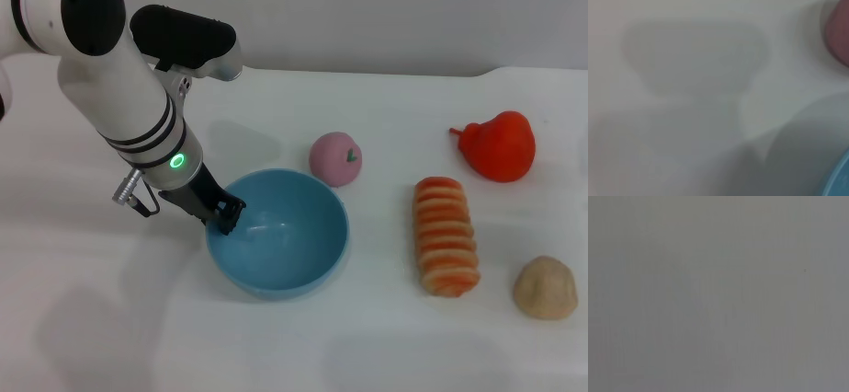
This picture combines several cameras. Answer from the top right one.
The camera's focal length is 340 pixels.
I'd like the distance from the camera to the surface at x=843, y=104.
approximately 9.6 in
I'd like the distance from the camera to the surface at x=821, y=68.
approximately 9.9 in
I'd like the distance from the camera to the surface at x=696, y=143.
approximately 9.1 in
I'd like the distance from the camera to the surface at x=787, y=142.
approximately 9.2 in
I'd like the distance from the camera to the surface at x=815, y=168.
approximately 9.1 in
I'd like the distance from the camera to the surface at x=591, y=17.
approximately 9.8 in
Can you tell how far the surface at x=637, y=45 is from the camera?
approximately 9.7 in
